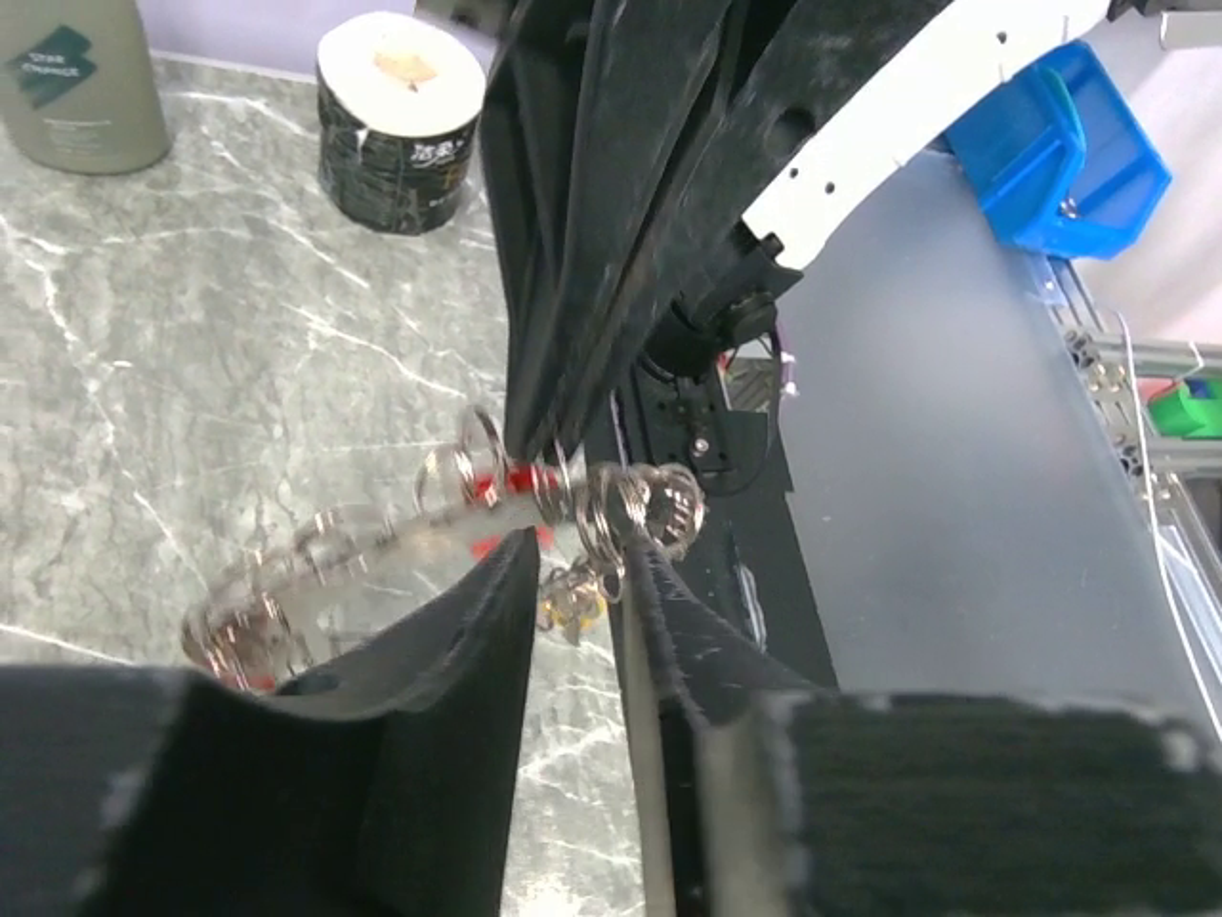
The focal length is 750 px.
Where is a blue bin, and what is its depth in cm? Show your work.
Location: (1062, 167)
Edges: (985, 214), (1134, 121)
Span in the image = √((1134 − 985)² + (214 − 121)²) = 176 px
True span ≈ 18.2 cm
Depth = focal length × true span / span in the image = 750 × 18.2 / 176 = 77.6 cm
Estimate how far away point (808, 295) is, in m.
0.65
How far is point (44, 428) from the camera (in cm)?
40.5
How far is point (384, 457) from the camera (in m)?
0.46
